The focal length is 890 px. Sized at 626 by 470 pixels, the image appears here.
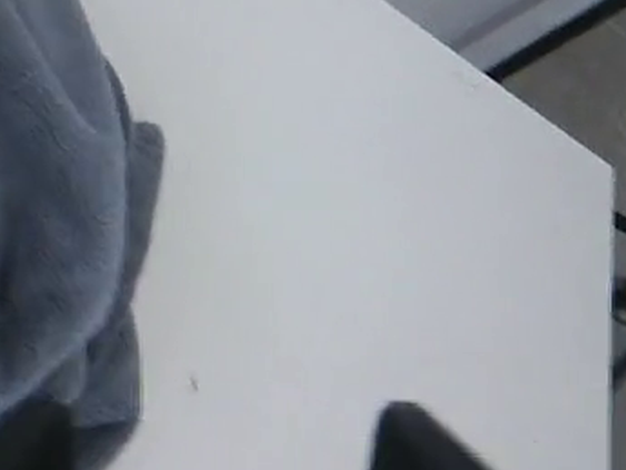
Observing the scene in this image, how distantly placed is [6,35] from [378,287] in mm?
302

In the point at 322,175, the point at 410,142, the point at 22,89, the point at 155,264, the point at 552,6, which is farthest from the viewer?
the point at 552,6

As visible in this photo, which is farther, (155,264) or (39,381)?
(155,264)

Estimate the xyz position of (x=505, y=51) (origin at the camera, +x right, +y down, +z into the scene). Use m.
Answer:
(0.247, -0.238, 1.215)

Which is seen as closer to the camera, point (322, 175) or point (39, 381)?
point (39, 381)

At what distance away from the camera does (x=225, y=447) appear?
1.419 ft

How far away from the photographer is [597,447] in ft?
2.02

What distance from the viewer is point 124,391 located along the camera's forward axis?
0.38 m

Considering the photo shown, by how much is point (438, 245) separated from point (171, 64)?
20.8 centimetres

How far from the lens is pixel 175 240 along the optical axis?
45.3 cm

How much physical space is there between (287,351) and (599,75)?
2.36 m

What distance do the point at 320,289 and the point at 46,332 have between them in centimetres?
23.1

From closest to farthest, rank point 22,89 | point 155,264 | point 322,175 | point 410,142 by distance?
point 22,89 → point 155,264 → point 322,175 → point 410,142

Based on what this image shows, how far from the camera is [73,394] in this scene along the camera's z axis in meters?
0.32

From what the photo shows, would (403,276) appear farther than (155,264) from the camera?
Yes

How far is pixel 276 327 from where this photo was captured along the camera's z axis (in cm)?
47.7

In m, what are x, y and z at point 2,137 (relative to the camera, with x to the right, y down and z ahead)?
(-0.102, -0.033, 0.288)

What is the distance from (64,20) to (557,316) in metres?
0.42

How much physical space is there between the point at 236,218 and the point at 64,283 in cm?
19.1

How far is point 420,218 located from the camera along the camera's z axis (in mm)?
580

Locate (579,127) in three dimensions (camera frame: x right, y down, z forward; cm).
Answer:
(69.9, -28.2, 248.8)

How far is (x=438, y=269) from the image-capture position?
57.5cm

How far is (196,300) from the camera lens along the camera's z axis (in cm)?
45.0
